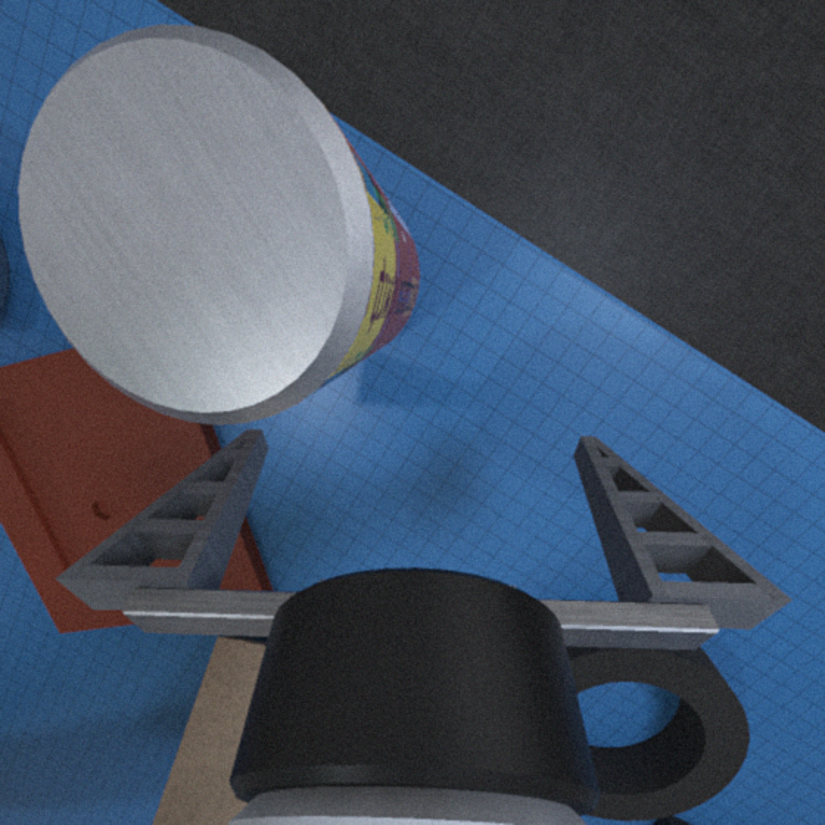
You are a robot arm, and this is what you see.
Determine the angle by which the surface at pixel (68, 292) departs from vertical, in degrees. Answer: 90
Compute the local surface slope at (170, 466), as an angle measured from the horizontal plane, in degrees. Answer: 0
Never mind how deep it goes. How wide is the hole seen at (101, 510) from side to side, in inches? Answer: 0.5
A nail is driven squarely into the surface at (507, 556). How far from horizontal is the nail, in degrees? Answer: 90
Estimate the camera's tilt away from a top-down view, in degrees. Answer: 17
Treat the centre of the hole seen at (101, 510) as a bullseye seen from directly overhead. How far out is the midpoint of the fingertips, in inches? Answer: 7.4
